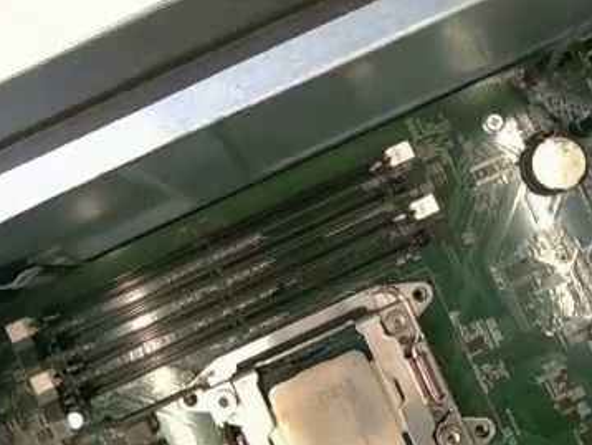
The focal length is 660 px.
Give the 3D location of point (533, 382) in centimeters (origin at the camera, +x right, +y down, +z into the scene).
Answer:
(8.9, 6.0, 24.2)

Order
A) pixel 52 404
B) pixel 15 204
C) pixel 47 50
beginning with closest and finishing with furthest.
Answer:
pixel 15 204 < pixel 52 404 < pixel 47 50

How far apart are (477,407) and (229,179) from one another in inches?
4.91

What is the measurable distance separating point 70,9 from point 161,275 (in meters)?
0.121

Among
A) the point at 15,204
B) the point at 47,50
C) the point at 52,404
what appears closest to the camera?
the point at 15,204

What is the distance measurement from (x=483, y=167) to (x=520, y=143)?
1.7 centimetres

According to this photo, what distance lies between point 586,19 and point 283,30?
15.5 cm

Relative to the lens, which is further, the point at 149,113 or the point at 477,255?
the point at 477,255

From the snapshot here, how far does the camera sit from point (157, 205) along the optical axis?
0.698ft

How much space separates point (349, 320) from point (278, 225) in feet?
0.143

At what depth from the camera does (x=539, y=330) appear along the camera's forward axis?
243mm

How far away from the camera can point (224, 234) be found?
245 mm

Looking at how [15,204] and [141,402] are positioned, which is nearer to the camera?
[15,204]

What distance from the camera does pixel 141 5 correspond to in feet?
0.904

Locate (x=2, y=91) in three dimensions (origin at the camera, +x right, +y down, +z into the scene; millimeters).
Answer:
(-43, -19, 97)

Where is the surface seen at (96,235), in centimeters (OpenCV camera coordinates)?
(-6.7, 0.5, 22.1)

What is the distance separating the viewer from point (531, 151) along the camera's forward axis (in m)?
0.243

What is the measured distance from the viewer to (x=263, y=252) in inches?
9.60

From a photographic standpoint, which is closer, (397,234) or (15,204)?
(15,204)

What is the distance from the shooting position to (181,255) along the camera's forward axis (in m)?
0.245

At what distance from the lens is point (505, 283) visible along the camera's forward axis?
24.4 cm

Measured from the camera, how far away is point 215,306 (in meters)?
0.243

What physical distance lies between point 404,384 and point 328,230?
0.062m
